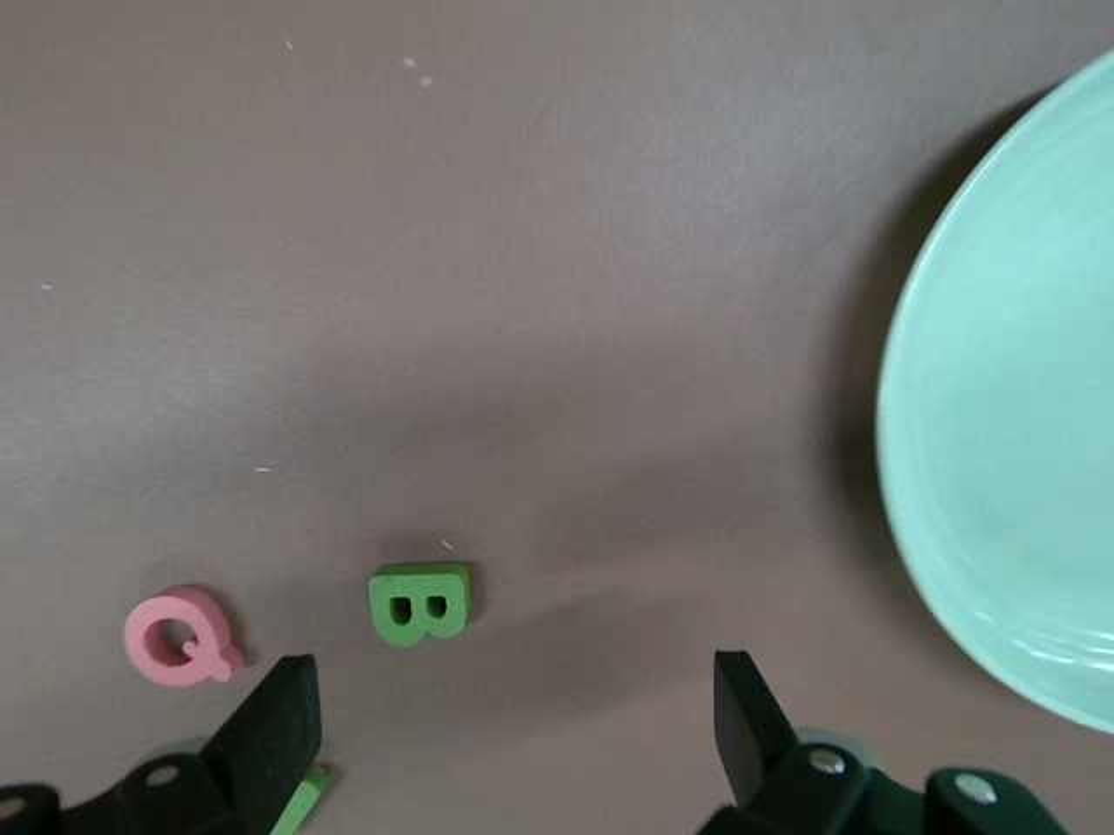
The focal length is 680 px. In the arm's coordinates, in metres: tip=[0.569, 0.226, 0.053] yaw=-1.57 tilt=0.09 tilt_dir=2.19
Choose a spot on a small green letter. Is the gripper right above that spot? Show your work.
Small green letter: at (420, 599)
Spot straight below the gripper: (538, 573)
Offset right in the picture: about -0.037 m
Offset up in the picture: about -0.007 m
Picture right, in the arm's axes = (cos(yaw), sin(yaw)) = (cos(-1.57), sin(-1.57)) = (0.001, -1.000)
Picture up, in the arm's axes = (-sin(yaw), cos(yaw)) = (1.000, 0.001)
Move = offset right * picture right + offset up * picture up = -0.037 * (0.001, -1.000) + (-0.007) * (1.000, 0.001) = (-0.007, 0.037) m
New position = tip + move = (0.569, 0.226) + (-0.007, 0.037) = (0.562, 0.263) m
Length of the move = sqrt((-0.007)^2 + 0.037^2) = 0.038 m
Lined up (within 0.02 m)? 0.038 >= 0.02, so no
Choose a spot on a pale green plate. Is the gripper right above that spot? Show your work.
Pale green plate: at (996, 399)
Spot straight below the gripper: (538, 573)
Offset right in the picture: about 0.139 m
Offset up in the picture: about 0.057 m
Picture right, in the arm's axes = (cos(yaw), sin(yaw)) = (cos(-1.57), sin(-1.57)) = (0.001, -1.000)
Picture up, in the arm's axes = (-sin(yaw), cos(yaw)) = (1.000, 0.001)
Move = offset right * picture right + offset up * picture up = 0.139 * (0.001, -1.000) + 0.057 * (1.000, 0.001) = (0.057, -0.139) m
New position = tip + move = (0.569, 0.226) + (0.057, -0.139) = (0.626, 0.087) m
Length of the move = sqrt(0.057^2 + (-0.139)^2) = 0.150 m
Lined up (within 0.02 m)? 0.150 >= 0.02, so no
